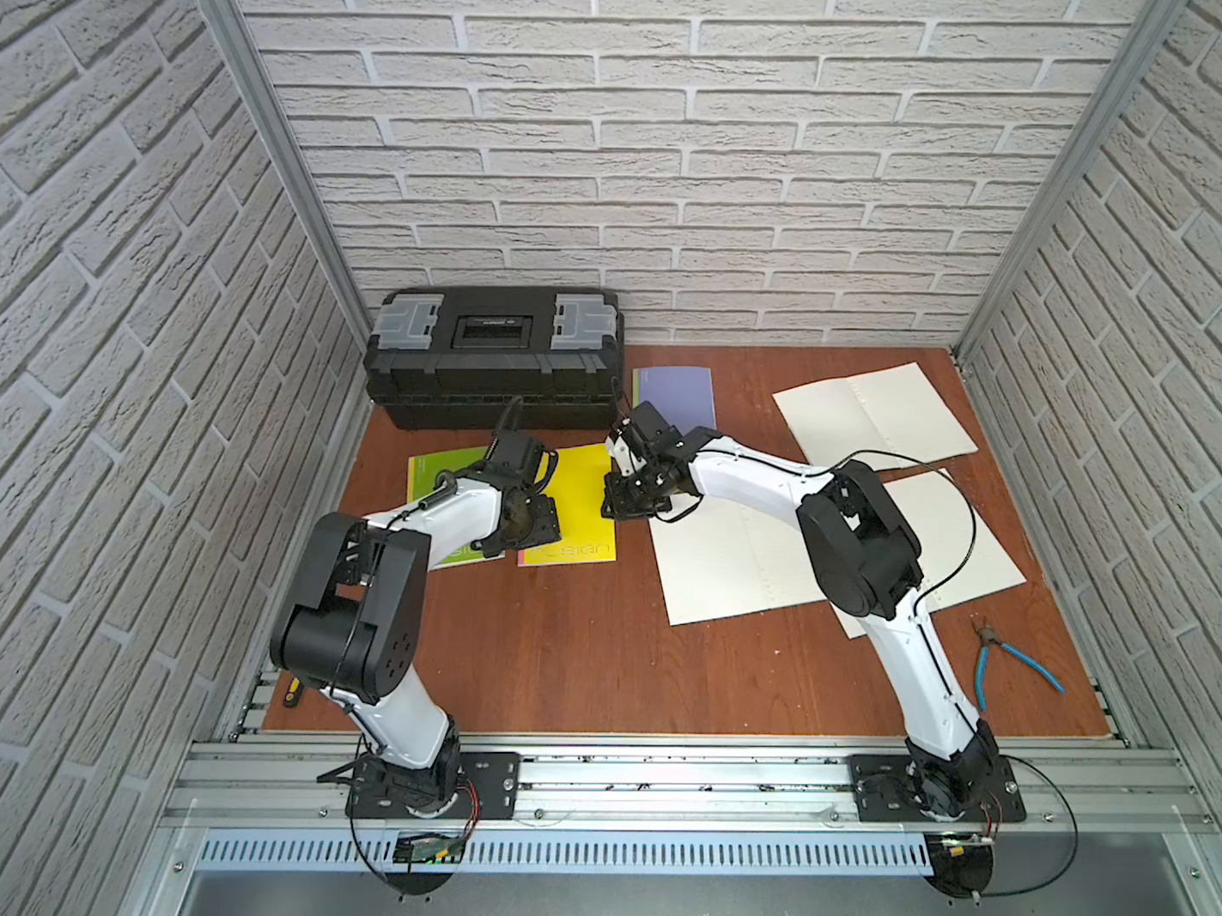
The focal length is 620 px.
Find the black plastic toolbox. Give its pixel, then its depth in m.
(446, 357), 0.971 m
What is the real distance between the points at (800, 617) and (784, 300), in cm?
59.2
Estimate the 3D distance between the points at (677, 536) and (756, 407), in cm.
30.5
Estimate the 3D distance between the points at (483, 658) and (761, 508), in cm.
45.8
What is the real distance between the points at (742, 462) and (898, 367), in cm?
65.1
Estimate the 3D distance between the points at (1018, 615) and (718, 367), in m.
0.623
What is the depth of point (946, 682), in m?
0.635
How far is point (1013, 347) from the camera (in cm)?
111.9
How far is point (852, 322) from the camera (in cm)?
123.3
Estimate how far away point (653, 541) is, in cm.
97.0
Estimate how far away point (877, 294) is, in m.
1.183
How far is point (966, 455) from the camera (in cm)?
108.0
